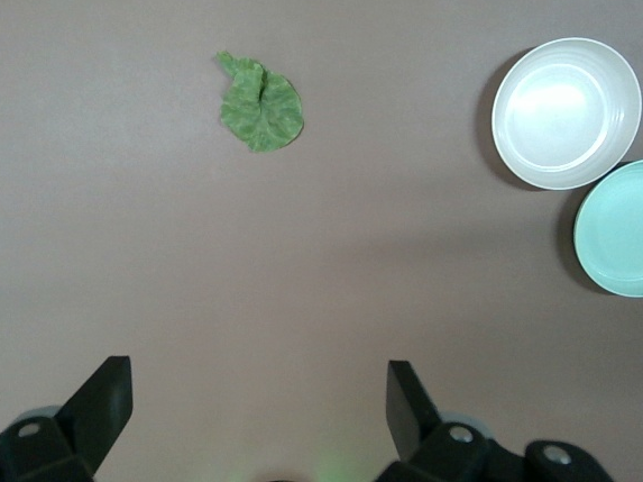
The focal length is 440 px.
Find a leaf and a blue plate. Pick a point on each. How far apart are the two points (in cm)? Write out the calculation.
Leaf: pixel (263, 105), depth ≈ 60.0 cm
Blue plate: pixel (609, 223), depth ≈ 61.4 cm
Offset in the image plane ≈ 51.9 cm
Depth offset = 61.4 - 60.0 = 1.4 cm
Straight-line distance = sqrt(offset in the image plane^2 + depth offset^2) = sqrt(51.9^2 + 1.4^2) = 51.9 cm
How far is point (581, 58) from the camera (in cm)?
57.4
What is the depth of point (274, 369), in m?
0.67
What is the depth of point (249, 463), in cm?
70.0
